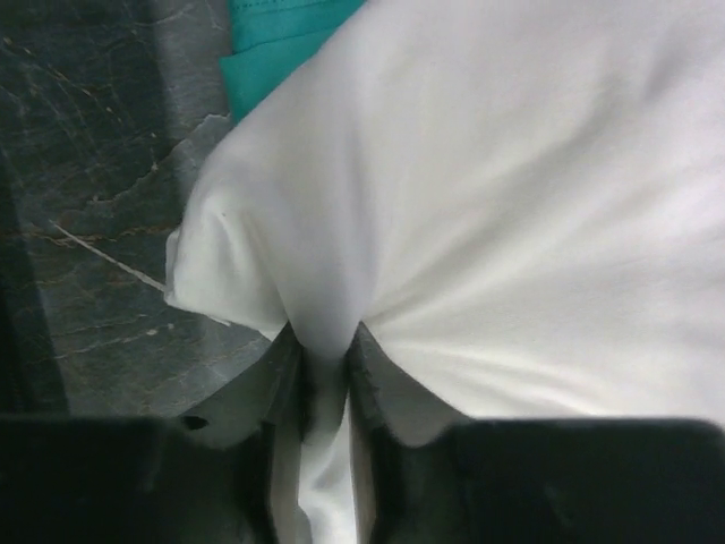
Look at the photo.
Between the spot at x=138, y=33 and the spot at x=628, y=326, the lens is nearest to the spot at x=138, y=33.
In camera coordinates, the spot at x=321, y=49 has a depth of 13.5 cm.
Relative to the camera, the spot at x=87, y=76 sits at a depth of 14.6 cm.
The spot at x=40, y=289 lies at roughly 16.2 cm from the camera.
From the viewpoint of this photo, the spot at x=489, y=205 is 15.9 cm away.
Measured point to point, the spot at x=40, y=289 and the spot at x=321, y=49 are 12.4 cm apart.
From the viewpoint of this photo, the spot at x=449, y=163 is 15.4 cm away.
